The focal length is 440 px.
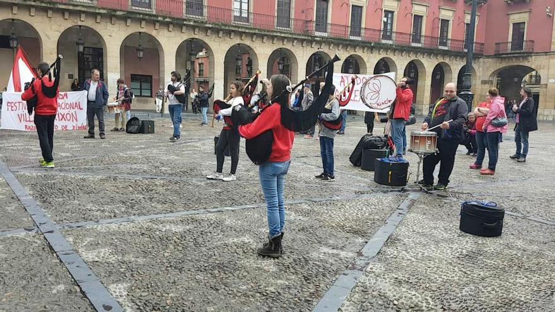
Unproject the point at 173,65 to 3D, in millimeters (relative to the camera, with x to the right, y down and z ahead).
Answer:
(-6204, -5360, 26172)

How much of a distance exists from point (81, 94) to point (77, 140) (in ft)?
4.22

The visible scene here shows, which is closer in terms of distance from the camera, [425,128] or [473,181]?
[425,128]

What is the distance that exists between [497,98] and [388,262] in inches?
260

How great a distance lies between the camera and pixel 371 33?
109 ft

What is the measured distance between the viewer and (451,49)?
122 ft

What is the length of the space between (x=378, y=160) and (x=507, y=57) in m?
35.6

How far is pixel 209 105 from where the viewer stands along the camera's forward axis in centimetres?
2997

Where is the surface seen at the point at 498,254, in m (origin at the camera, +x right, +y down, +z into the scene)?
(2.26, 1.00, 4.50)

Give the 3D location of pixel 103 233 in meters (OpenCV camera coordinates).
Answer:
(-1.81, 0.80, 4.56)

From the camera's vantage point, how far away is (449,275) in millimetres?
3895

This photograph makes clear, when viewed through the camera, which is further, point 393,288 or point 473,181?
point 473,181

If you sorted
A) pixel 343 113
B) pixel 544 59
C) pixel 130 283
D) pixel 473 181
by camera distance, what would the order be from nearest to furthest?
pixel 130 283 < pixel 473 181 < pixel 343 113 < pixel 544 59

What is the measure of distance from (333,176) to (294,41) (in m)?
23.3

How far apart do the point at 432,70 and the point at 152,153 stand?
3337 cm

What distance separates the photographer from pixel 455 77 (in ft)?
121

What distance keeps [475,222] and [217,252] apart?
9.71 ft

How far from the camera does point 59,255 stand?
391 centimetres

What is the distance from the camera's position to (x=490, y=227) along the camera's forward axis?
16.4ft

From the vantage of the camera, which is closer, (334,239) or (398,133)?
(334,239)

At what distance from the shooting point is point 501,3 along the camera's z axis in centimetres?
3884

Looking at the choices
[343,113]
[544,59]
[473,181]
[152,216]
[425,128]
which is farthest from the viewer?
[544,59]

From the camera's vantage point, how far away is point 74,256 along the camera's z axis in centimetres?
393
